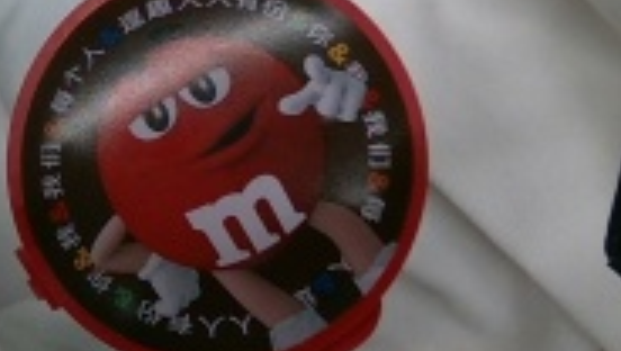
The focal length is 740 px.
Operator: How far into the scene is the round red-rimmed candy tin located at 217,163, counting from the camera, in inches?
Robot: 4.2in.
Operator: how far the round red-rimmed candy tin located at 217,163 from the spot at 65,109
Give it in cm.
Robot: 2.5cm.
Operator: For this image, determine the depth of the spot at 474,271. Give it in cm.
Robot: 18.2cm.
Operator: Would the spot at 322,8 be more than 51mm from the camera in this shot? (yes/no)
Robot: Yes.
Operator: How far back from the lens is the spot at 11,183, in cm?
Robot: 10.7cm.
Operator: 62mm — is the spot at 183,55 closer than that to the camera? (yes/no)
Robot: No.
